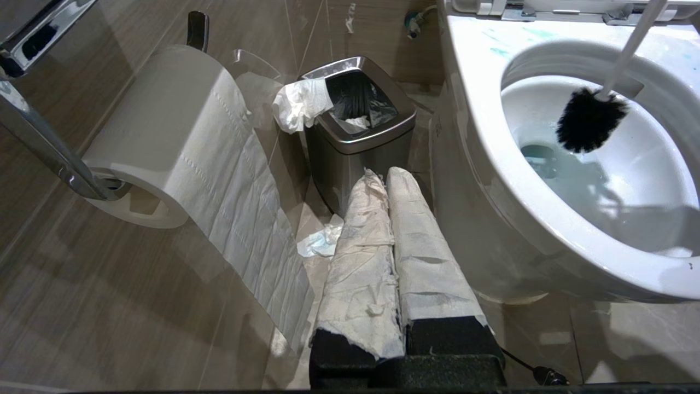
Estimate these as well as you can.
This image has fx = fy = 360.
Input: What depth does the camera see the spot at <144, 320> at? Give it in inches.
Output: Roughly 13 in.
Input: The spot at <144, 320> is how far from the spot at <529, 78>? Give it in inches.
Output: Roughly 27 in.
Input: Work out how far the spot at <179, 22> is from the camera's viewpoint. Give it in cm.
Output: It's 34 cm away.
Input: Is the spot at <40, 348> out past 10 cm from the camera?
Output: Yes.
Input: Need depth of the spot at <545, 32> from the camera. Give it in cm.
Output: The camera is 60 cm from the spot at <545, 32>.
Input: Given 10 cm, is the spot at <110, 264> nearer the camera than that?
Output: No.
